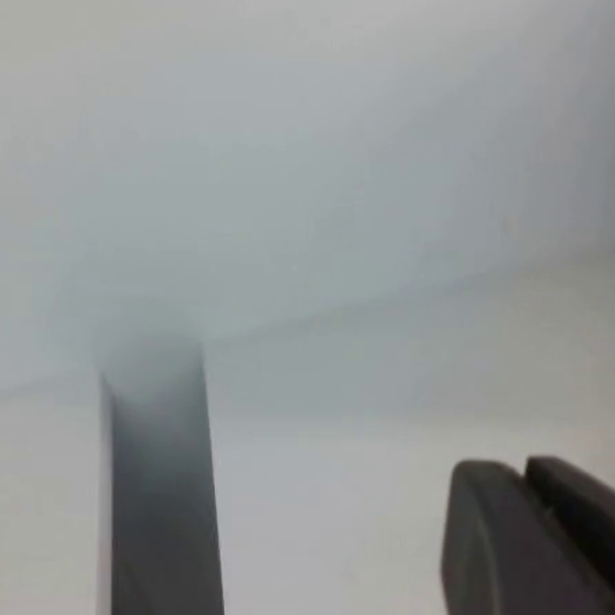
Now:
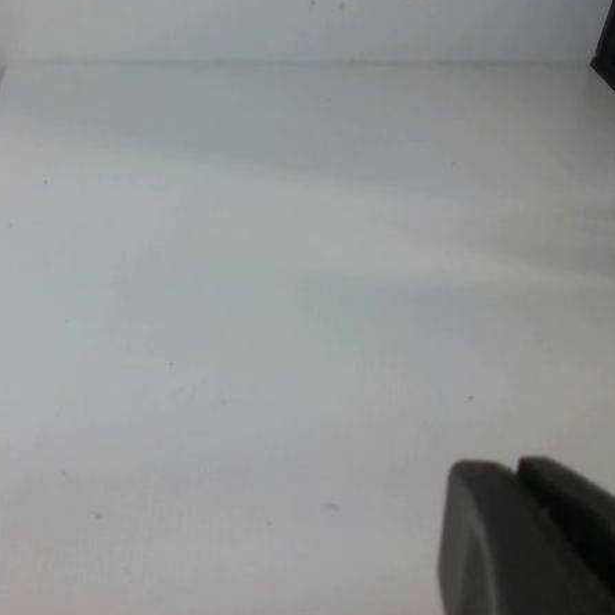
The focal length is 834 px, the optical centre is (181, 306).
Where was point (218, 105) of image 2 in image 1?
[366, 365]
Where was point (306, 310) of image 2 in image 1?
hidden
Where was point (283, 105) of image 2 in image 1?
[418, 354]
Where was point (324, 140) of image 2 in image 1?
[459, 386]
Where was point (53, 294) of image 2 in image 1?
[289, 590]
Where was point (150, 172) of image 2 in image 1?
[330, 451]
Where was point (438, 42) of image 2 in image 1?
[534, 258]
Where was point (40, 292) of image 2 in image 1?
[280, 590]
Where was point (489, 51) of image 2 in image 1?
[581, 253]
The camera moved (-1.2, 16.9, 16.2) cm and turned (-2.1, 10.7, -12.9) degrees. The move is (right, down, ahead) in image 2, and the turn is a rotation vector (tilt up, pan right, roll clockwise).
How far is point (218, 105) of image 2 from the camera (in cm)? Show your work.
Match in image 1: (366, 365)
Lens distortion: small
Without the rotation = (366, 365) rotated by (2.1, -10.7, 12.9) degrees = (194, 355)
Disparity in y = 355 − 105 = 250 px
Pixels from centre = 355 − 306 = 49 px
Depth = (focal length × move down − pixels from centre × move ahead) / disparity = (834 × 16.9 − 49 × 16.2) / 250 = (14094.6 − 793.8) / 250 = 13300.8 / 250 = 53.2 cm
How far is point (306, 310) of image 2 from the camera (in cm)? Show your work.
Match in image 1: hidden, so can't triangulate
Depth by eye ≈ 38.3 cm
